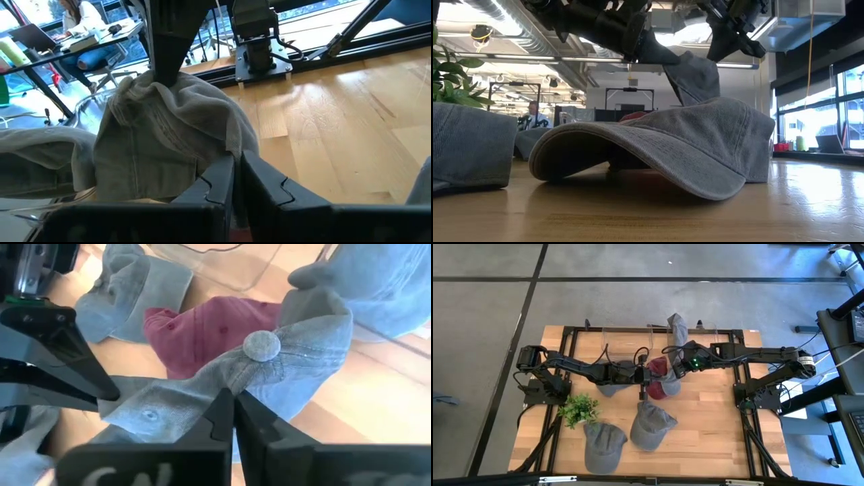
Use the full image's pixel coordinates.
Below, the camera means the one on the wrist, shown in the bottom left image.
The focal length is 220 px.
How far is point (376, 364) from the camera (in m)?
0.26
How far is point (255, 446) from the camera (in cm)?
7.4
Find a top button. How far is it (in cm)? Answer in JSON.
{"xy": [261, 345], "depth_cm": 11.2}
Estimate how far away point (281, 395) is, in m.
0.13
